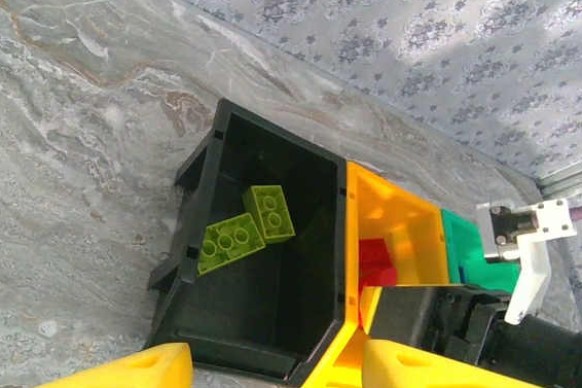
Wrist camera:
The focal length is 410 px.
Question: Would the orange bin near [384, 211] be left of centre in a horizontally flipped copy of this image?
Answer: yes

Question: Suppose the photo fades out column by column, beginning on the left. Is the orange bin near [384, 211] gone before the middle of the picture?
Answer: no

